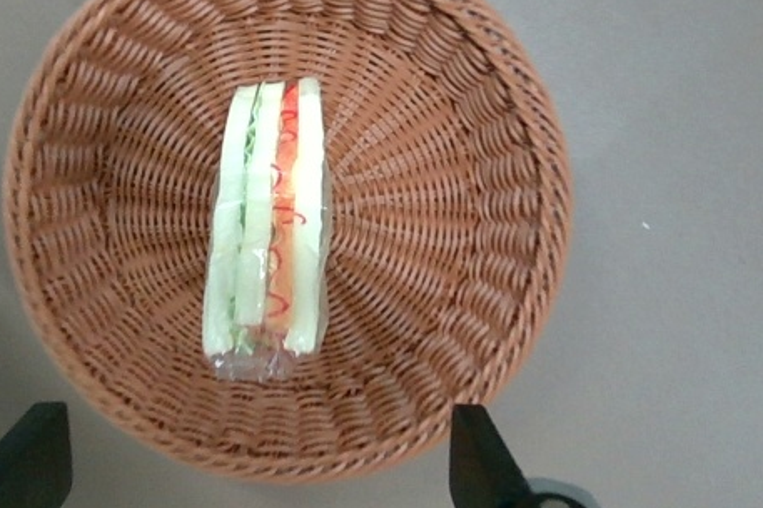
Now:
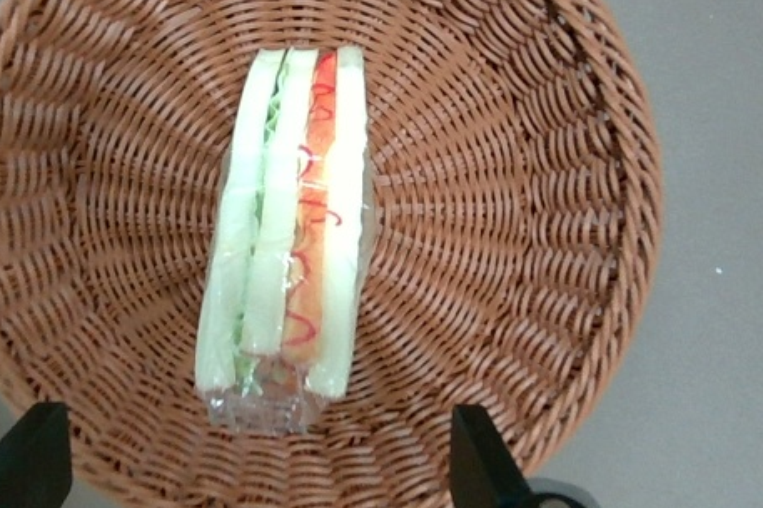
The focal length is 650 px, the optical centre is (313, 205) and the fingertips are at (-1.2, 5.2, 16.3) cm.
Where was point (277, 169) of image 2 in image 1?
[255, 184]
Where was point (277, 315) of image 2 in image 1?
[257, 296]
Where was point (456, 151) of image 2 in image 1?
[407, 150]
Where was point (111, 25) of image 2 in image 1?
[120, 79]
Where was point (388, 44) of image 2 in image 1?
[342, 69]
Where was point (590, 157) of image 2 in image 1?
[512, 146]
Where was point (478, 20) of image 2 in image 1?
[413, 42]
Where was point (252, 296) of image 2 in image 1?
[239, 284]
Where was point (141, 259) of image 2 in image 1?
[164, 262]
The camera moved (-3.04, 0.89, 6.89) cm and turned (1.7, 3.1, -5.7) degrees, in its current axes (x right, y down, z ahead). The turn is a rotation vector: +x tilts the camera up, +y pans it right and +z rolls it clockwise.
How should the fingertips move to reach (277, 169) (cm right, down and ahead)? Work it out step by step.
Match in image 1: (255, 184)
Lens distortion: small
With the camera's turn undone = (255, 184) rotated by (-1.7, -3.1, 5.7) degrees = (221, 196)
Shift in x = 221 - 277 = -56 px
Pixels from centre = 221 - 313 = -92 px
Depth = (focal length × move right - pixels from centre × move ahead) / shift = (650 × (-3.04) - (-92) × 6.89) / (-56) = (-1976 - (-633.88)) / (-56) = -1342.12 / (-56) = 24.0 cm
Right of the camera = (x - centre x) × depth / focal length = (277 - 313) × 24.0 / 650 = -1.3 cm
Down from the camera = (y - centre y) × depth / focal length = (169 - 205) × 24.0 / 650 = -1.3 cm
Offset = (right, down, depth) - fingertips = (-1.3, -1.3, 24.0) - (-1.2, 5.2, 16.3) = (-0.1, -6.5, 7.7) cm
Between the fingers? no
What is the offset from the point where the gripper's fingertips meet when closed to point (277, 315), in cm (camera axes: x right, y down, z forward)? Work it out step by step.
Match in image 1: (257, 296)
Lens distortion: small
With the camera's turn undone = (257, 296) rotated by (-1.7, -3.1, 5.7) degrees = (211, 309)
Shift in x = 211 - 277 = -66 px
Pixels from centre = 211 - 313 = -102 px
Depth = (focal length × move right - pixels from centre × move ahead) / shift = (650 × (-3.04) - (-102) × 6.89) / (-66) = (-1976 - (-702.78)) / (-66) = -1273.22 / (-66) = 19.3 cm
Right of the camera = (x - centre x) × depth / focal length = (277 - 313) × 19.3 / 650 = -1.1 cm
Down from the camera = (y - centre y) × depth / focal length = (315 - 205) × 19.3 / 650 = 3.3 cm
Offset = (right, down, depth) - fingertips = (-1.1, 3.3, 19.3) - (-1.2, 5.2, 16.3) = (0.1, -1.9, 3.0) cm
Between the fingers? no
